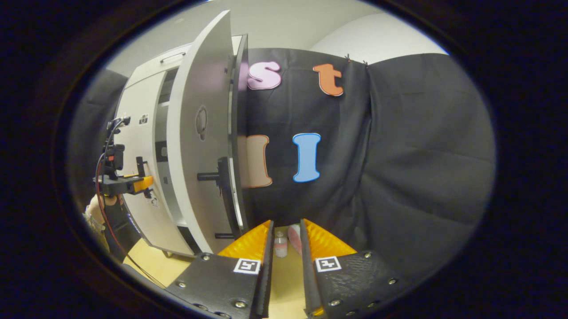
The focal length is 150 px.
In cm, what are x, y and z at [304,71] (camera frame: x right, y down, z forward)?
(9.4, -51.8, 57.1)

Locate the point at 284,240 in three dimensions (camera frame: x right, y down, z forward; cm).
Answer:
(-0.3, 39.9, 55.9)

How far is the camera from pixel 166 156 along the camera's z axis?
0.529 m

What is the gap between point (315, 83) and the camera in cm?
58.7

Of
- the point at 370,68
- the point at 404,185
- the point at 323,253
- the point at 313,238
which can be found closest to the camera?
the point at 323,253

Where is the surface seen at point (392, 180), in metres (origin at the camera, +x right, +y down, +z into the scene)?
(0.480, 0.088, 0.503)

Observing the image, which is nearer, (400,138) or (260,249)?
(260,249)

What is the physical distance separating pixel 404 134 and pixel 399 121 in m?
0.072

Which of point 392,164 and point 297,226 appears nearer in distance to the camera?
point 392,164

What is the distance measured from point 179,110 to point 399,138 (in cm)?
69.3

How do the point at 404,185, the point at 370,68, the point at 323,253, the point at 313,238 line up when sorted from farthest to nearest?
1. the point at 370,68
2. the point at 404,185
3. the point at 313,238
4. the point at 323,253

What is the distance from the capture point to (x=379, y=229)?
54.8cm

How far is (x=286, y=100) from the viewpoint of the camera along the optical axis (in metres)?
0.593

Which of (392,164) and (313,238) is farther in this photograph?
(392,164)

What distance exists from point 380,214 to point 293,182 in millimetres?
488

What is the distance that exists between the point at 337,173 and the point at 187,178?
681mm

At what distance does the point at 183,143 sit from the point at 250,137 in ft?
1.709

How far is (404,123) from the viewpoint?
430 millimetres

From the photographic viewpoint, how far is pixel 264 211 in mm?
704

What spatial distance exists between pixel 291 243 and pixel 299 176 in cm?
40.5

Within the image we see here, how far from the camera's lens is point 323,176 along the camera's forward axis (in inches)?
27.71

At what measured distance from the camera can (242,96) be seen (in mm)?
388

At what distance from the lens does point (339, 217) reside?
0.795 m
